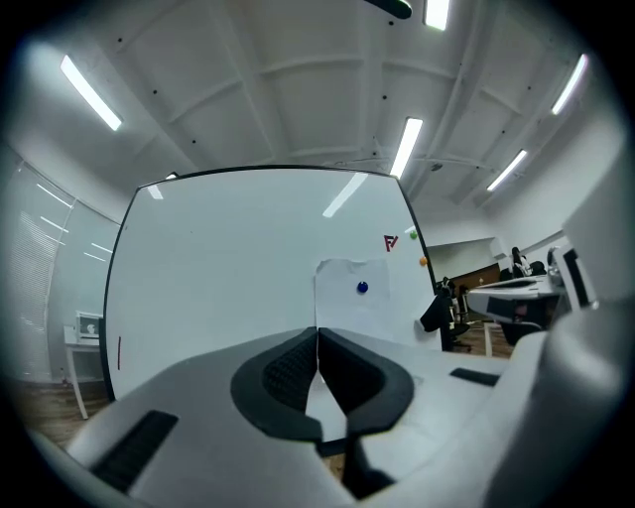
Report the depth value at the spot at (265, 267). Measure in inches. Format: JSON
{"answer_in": 15.2}
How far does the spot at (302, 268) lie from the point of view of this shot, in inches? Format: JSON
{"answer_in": 15.7}
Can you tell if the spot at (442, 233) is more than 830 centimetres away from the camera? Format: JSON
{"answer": false}
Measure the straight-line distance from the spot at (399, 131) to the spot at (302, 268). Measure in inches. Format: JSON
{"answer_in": 125.7}
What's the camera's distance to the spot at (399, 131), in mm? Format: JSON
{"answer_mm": 2063}
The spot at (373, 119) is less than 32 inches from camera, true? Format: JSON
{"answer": false}
